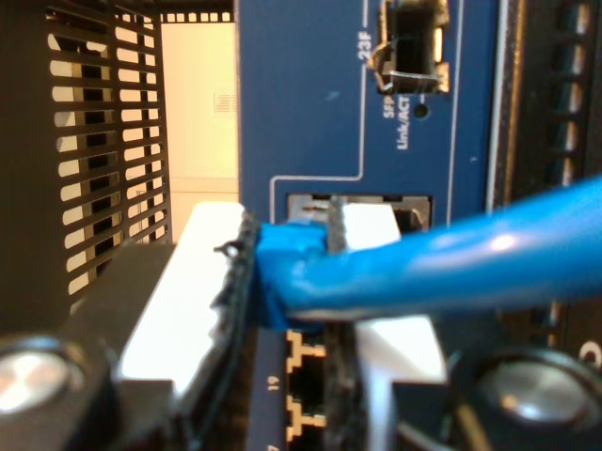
> what is distance of the point at (x=136, y=264) to the camera
about 3.4 inches
> Give me the depth of the port near (x=414, y=209).
about 4.0 inches
> Distance of the point at (x=368, y=132) from the lens?
about 3.9 inches
> Which one is more in the foreground, the point at (x=134, y=312) or the point at (x=393, y=34)?
the point at (x=134, y=312)
